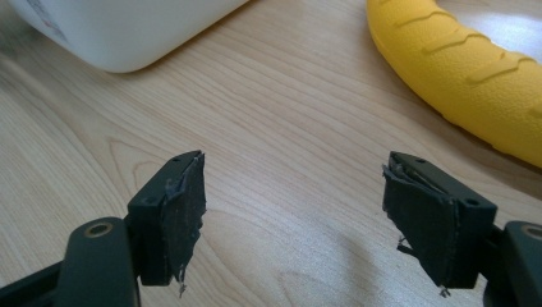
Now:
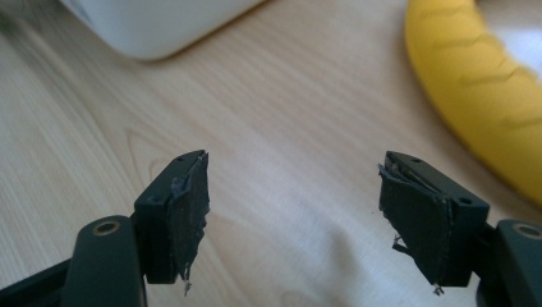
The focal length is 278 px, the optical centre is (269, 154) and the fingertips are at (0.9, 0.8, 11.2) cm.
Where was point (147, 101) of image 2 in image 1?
[127, 110]
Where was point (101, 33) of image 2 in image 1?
[77, 51]
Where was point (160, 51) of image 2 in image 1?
[139, 62]
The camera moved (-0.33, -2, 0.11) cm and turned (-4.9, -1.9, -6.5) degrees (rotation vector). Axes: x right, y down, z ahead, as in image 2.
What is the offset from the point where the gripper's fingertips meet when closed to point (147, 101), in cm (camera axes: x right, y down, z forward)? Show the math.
Match in image 1: (127, 110)
Lens distortion: small
Without the rotation = (127, 110) rotated by (4.9, 1.9, 6.5) degrees = (143, 71)
Shift in y = 71 - 101 = -30 px
Pixels from centre = 71 - 154 = -83 px
Depth = (focal length * move down - pixels from centre * move ahead) / shift = (278 * (-2) - (-83) * 0.11) / (-30) = (-556 - (-9.13)) / (-30) = -546.87 / (-30) = 18.2 cm
Right of the camera = (x - centre x) * depth / focal length = (147 - 269) * 18.2 / 278 = -8.0 cm
Down from the camera = (y - centre y) * depth / focal length = (101 - 154) * 18.2 / 278 = -3.5 cm
From the fingertips = (right, down, depth) - fingertips = (-8.0, -3.5, 18.2) - (0.9, 0.8, 11.2) = (-8.9, -4.3, 7.0) cm
Would closing now pinch that exact spot? no
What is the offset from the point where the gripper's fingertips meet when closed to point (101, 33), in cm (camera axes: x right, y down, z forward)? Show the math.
Match in image 1: (77, 51)
Lens distortion: small
Without the rotation = (77, 51) rotated by (4.9, 1.9, 6.5) degrees = (97, 4)
Shift in y = 4 - 33 = -29 px
Pixels from centre = 4 - 154 = -150 px
Depth = (focal length * move down - pixels from centre * move ahead) / shift = (278 * (-2) - (-150) * 0.11) / (-29) = (-556 - (-16.5)) / (-29) = -539.5 / (-29) = 18.6 cm
Right of the camera ≈ -11.4 cm
Down from the camera ≈ -8.1 cm
From the fingertips = (right, down, depth) - fingertips = (-11.4, -8.1, 18.6) - (0.9, 0.8, 11.2) = (-12.3, -8.9, 7.4) cm
Would closing now pinch that exact spot? no
